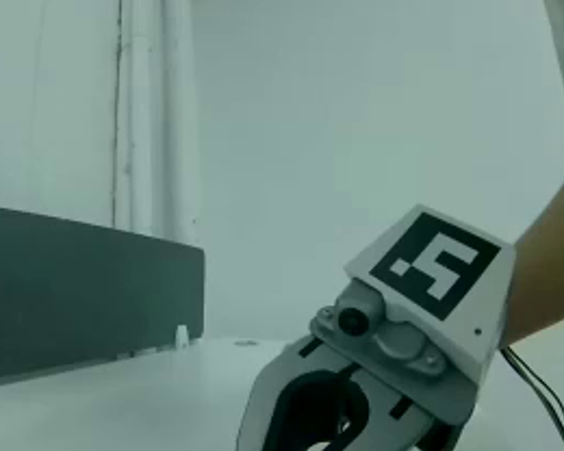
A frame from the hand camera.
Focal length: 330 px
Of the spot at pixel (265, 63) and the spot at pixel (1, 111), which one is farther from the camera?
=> spot at pixel (265, 63)
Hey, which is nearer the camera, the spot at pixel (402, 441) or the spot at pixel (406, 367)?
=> spot at pixel (402, 441)
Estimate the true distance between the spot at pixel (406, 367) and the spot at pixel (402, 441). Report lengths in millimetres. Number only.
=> 33
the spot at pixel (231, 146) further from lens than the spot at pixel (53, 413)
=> Yes
